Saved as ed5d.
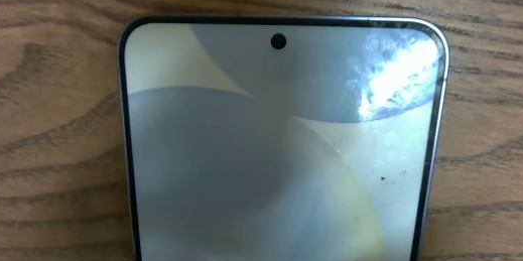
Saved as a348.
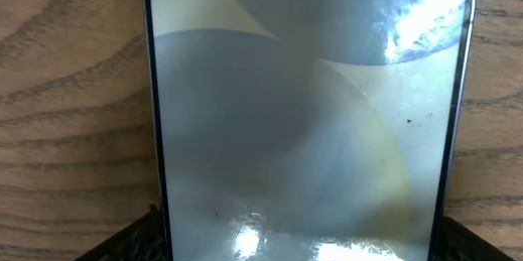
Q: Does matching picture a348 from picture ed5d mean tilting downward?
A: yes
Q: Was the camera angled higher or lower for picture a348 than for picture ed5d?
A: lower
